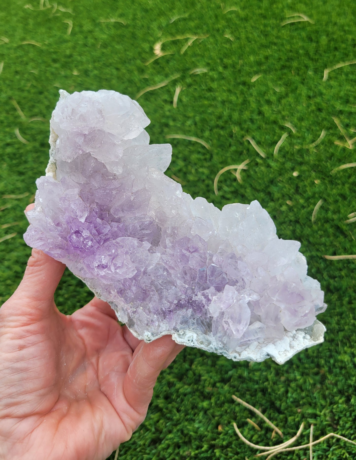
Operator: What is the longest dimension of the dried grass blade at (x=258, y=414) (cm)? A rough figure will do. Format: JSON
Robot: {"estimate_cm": 6}
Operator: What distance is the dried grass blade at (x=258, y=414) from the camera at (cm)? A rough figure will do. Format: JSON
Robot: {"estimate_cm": 55}
